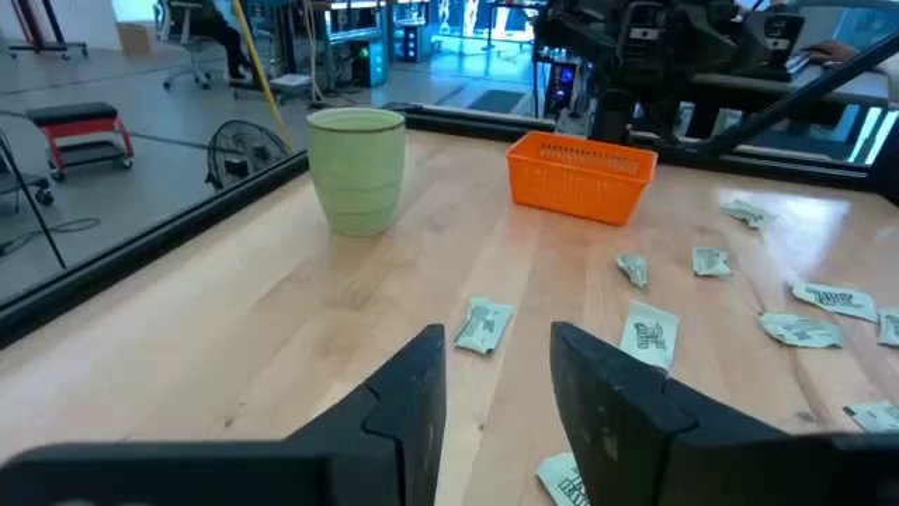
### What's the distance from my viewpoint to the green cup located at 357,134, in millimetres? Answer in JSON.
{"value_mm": 367}

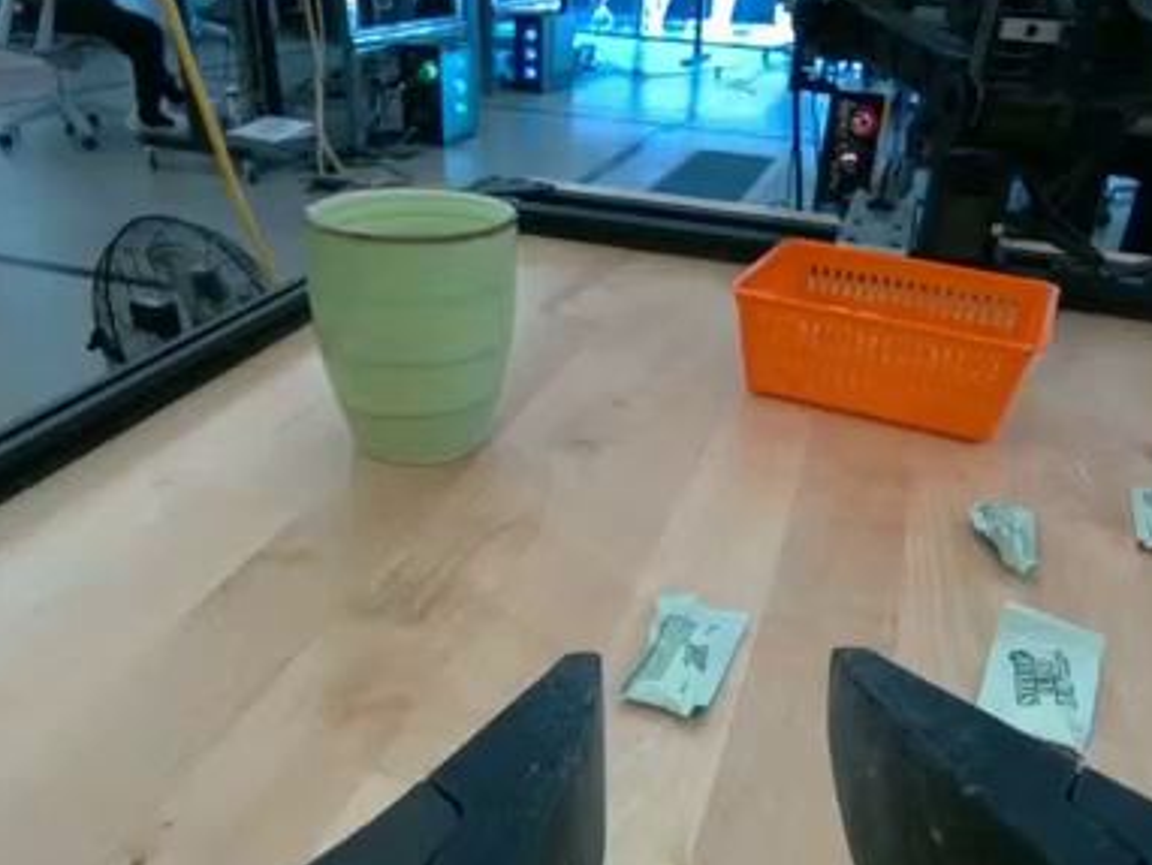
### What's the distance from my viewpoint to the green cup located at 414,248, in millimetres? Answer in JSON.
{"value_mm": 367}

